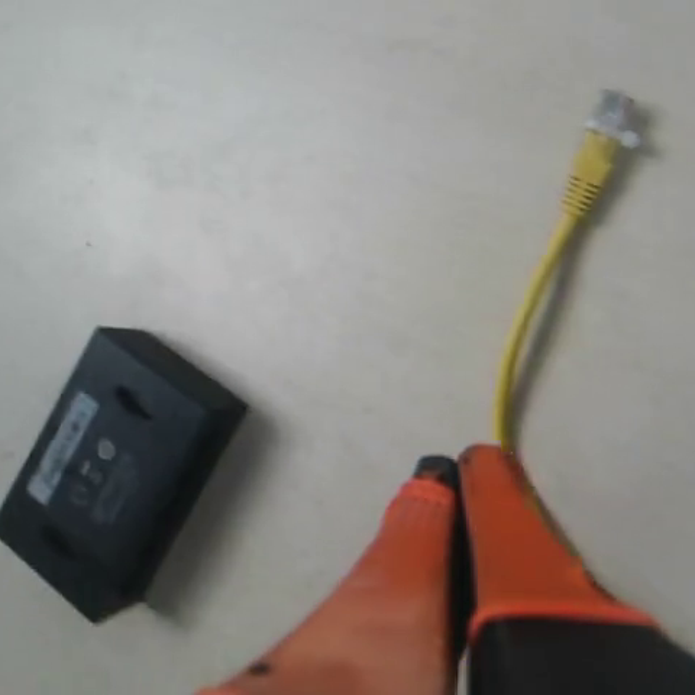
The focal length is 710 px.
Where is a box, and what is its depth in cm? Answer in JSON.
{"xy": [112, 466], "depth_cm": 24.0}
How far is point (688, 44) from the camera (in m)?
0.227
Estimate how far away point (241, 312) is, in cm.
26.0
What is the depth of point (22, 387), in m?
0.282
